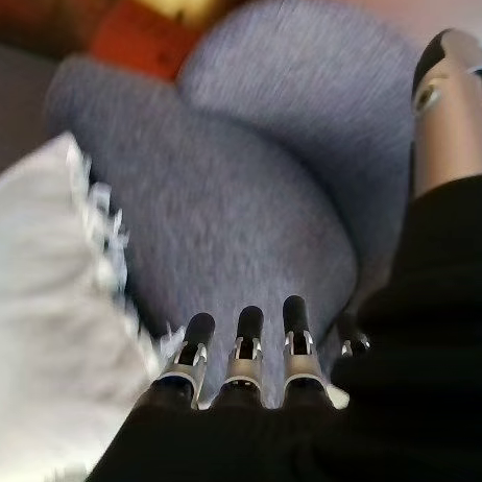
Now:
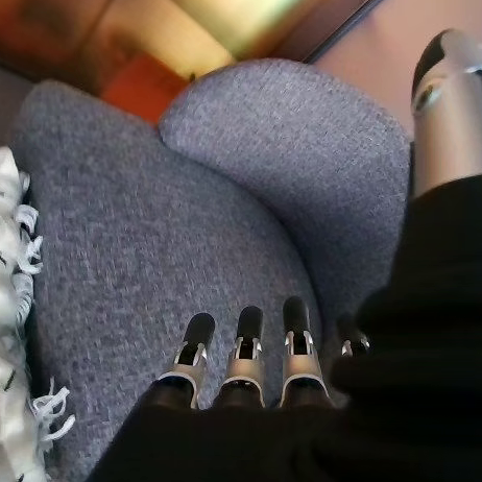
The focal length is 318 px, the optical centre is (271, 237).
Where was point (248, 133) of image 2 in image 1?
[267, 77]
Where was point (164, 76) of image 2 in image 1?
[153, 22]
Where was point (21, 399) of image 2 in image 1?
[149, 340]
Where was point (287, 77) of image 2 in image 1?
[301, 12]
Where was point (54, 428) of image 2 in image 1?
hidden
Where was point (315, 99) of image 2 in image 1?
[330, 31]
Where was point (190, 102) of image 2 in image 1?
[208, 55]
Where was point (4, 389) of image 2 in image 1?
[138, 338]
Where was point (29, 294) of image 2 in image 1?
[125, 262]
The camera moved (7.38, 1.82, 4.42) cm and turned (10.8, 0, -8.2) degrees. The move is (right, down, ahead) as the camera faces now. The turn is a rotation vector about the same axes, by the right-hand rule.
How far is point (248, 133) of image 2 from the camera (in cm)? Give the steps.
Same point in image 1: (267, 77)
Lens distortion: small
With the camera's turn undone = (267, 77) rotated by (-10.8, 0, 8.2) degrees = (284, 147)
Disparity in x = 284 - 248 = 36 px
Pixels from centre = 284 - 271 = 13 px
Depth = (focal length * move right - pixels from centre * move ahead) / disparity = (318 * 7.38 - 13 * 4.42) / 36 = (2346.84 - 57.46) / 36 = 2289.38 / 36 = 63.6 cm
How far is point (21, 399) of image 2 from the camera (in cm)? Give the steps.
Same point in image 1: (149, 340)
Lens distortion: small
With the camera's turn undone = (149, 340) rotated by (-10.8, 0, 8.2) degrees = (120, 390)
Disparity in x = 120 - 21 = 99 px
Pixels from centre = 120 - 271 = -151 px
Depth = (focal length * move right - pixels from centre * move ahead) / disparity = (318 * 7.38 - (-151) * 4.42) / 99 = (2346.84 - (-667.42)) / 99 = 3014.26 / 99 = 30.4 cm
